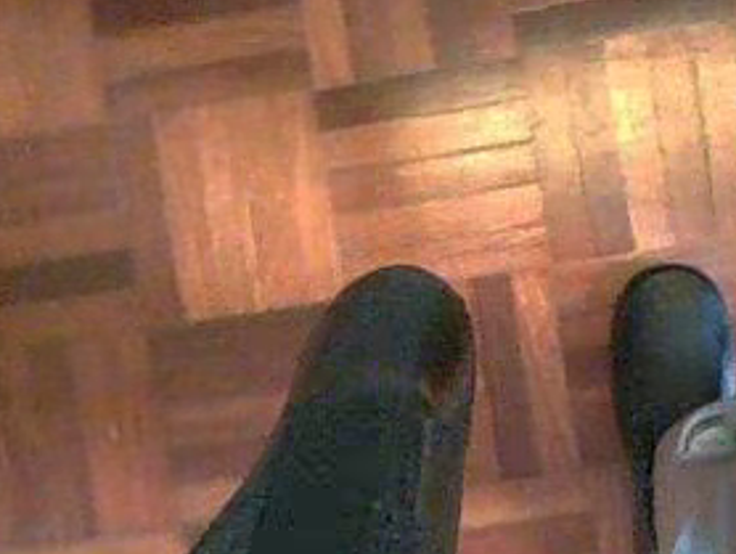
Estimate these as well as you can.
Question: What's the camera depth reading for point (255, 25)? Write numbers in words.
Answer: sixty-five centimetres

Question: What distance is the parquet floor located at (181, 147) from the camera at? Write numbers in words.
Answer: sixty-six centimetres

Question: How far back from the lens is point (109, 547)? Write numbers in words.
Answer: sixty-nine centimetres

Question: How much is the distance from point (117, 110) to the parquet floor located at (181, 147)? Write numbers in words.
Answer: four centimetres

Question: how far between point (255, 25) and point (35, 59)
Write numbers in words.
Answer: thirteen centimetres

